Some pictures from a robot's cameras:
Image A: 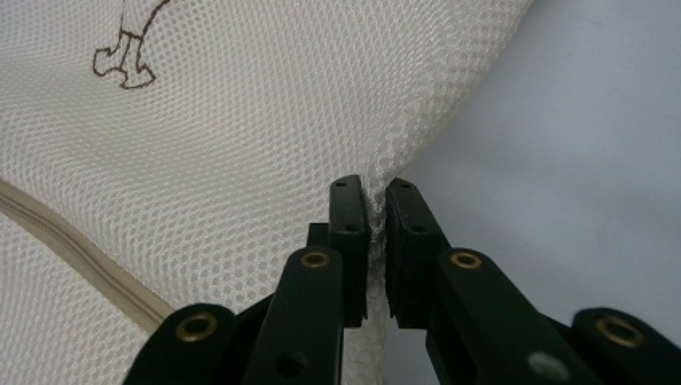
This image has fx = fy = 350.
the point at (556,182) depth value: 14.0cm
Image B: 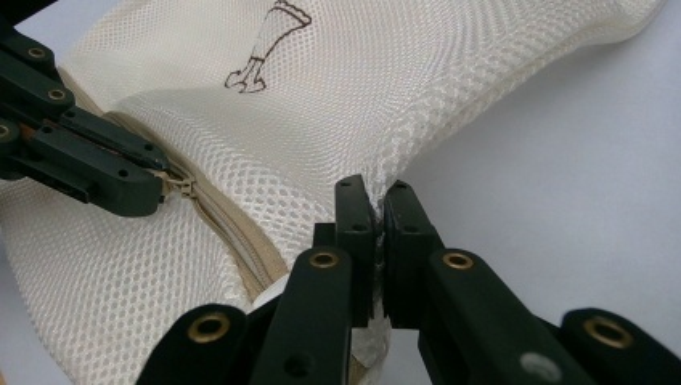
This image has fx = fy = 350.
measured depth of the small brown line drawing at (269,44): 23.1cm
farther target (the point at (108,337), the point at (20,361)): The point at (20,361)
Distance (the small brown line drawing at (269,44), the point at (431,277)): 21.1cm
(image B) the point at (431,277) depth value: 6.7cm
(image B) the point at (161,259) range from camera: 13.5cm
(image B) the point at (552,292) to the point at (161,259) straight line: 15.3cm
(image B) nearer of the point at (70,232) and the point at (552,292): The point at (552,292)
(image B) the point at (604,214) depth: 14.7cm
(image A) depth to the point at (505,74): 16.2cm
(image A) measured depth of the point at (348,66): 15.5cm
